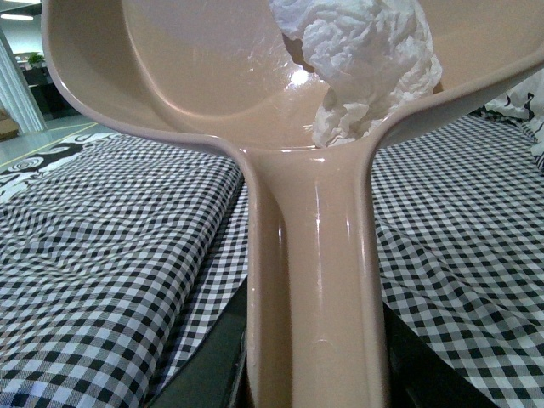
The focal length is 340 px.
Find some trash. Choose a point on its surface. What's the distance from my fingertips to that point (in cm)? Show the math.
Where the fingertips would meet: at (301, 280), depth ≈ 10.2 cm
Trash: at (365, 59), depth ≈ 12.4 cm
Ahead = object depth - fingertip depth = 12.4 - 10.2 = 2.2 cm
Right of the fingertips ≈ 2.6 cm
Down from the fingertips ≈ -7.6 cm
Distance = √(ahead² + right² + down²) = √(2.2² + 2.6² + (-7.6)²) = 8.3 cm
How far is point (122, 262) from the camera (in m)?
0.470
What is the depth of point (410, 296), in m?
0.420
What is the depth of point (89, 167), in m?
0.853
